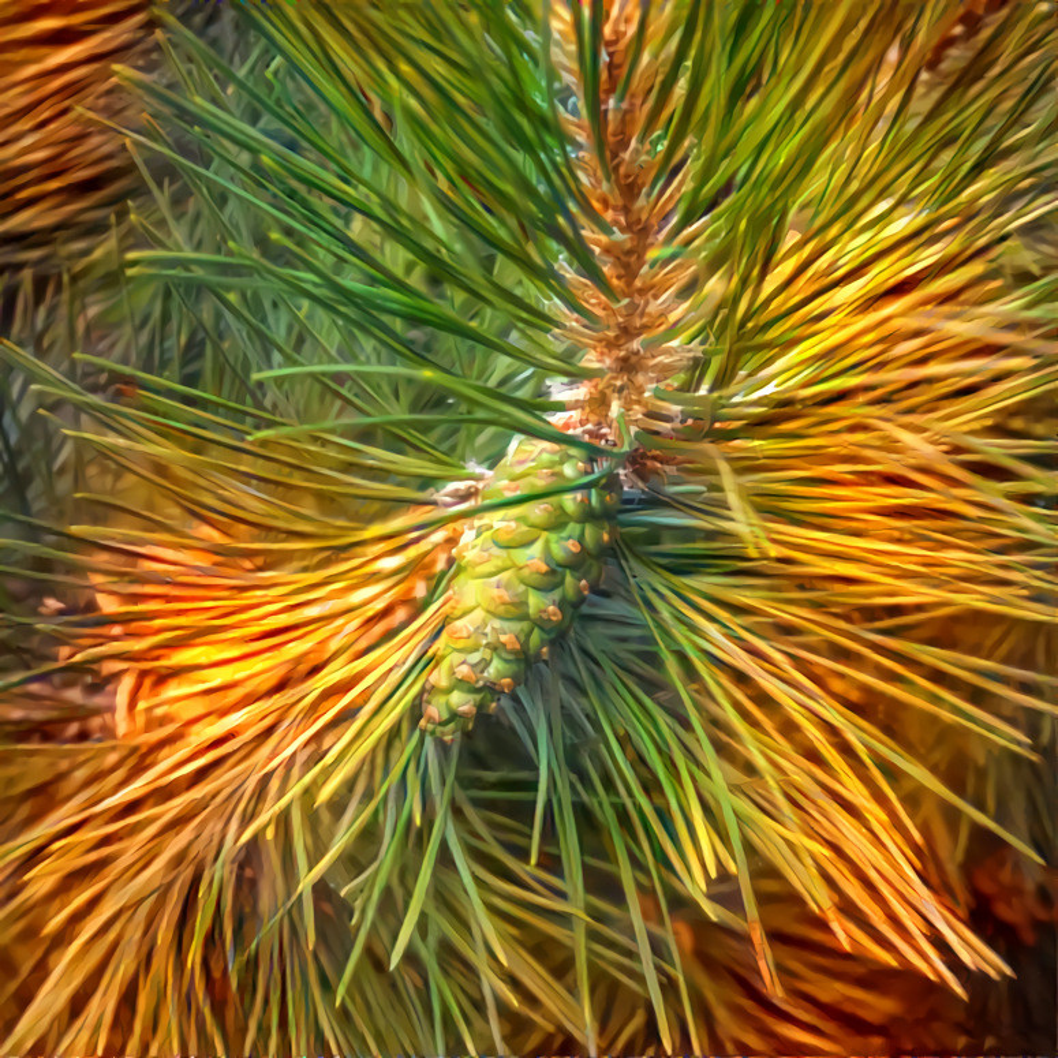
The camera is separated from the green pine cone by 18.0 centimeters.
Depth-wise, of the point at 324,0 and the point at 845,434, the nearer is the point at 324,0.
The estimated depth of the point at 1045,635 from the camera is 23.6 centimeters.
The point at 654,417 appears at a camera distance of 18.3 centimeters.
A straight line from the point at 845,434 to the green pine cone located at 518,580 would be 5.6 centimeters long.
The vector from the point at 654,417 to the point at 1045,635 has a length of 11.0 centimeters.
